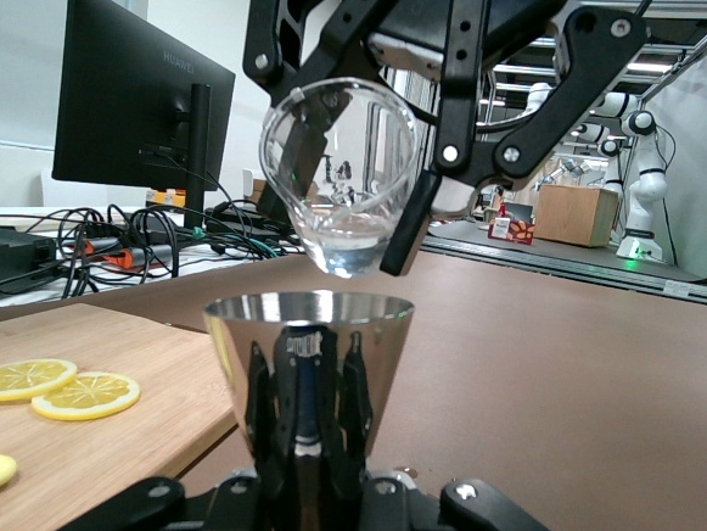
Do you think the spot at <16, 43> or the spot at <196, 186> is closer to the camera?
the spot at <196, 186>
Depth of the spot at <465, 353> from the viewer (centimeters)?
about 53.4 centimetres
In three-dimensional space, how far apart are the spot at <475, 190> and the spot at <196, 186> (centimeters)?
about 97.2 centimetres
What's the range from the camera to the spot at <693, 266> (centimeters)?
about 200.1 centimetres
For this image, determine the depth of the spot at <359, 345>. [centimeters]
about 9.1 centimetres
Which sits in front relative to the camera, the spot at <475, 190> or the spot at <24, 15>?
the spot at <475, 190>
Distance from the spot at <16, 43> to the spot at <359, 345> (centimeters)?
about 281.1 centimetres
